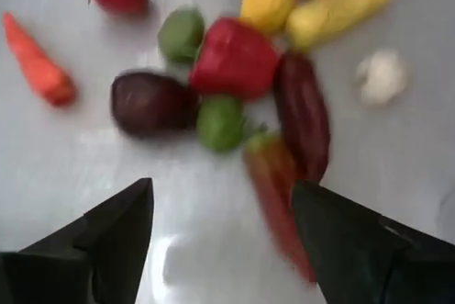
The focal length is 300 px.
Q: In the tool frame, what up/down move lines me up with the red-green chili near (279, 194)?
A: 64 millimetres down.
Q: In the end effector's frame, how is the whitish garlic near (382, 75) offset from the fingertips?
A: 153 millimetres right, 21 millimetres up and 165 millimetres forward.
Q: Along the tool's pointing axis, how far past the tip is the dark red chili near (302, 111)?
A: 152 millimetres.
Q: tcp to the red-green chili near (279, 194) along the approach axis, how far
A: 111 millimetres.
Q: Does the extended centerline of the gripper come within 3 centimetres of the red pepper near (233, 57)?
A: No.
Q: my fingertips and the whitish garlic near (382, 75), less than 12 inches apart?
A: Yes.
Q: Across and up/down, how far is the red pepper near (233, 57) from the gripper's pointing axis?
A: 22 millimetres right and 36 millimetres up.
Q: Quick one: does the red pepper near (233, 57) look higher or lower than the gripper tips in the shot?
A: Higher.
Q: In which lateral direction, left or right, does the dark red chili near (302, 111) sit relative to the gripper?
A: Right.
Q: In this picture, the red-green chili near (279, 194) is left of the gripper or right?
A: Right.
